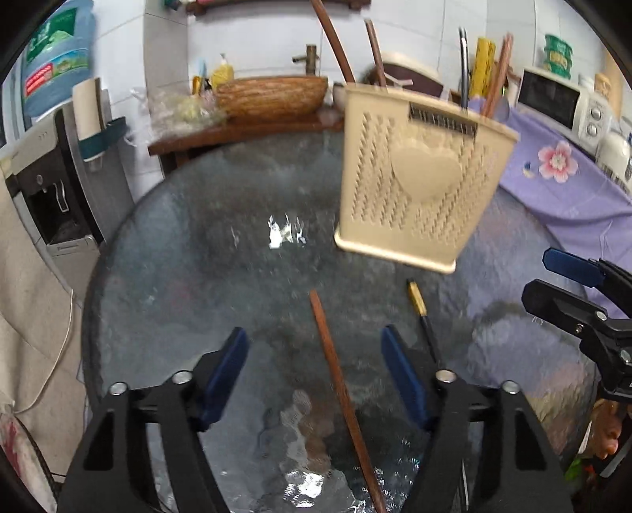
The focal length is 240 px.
farther target (the spot at (147, 257), the spot at (121, 302)) ... The spot at (147, 257)
the spot at (500, 270) distance from lens ... 24 cm
distance from camera to the spot at (222, 194) ... 32 cm
the spot at (362, 246) distance from lens ... 24 cm
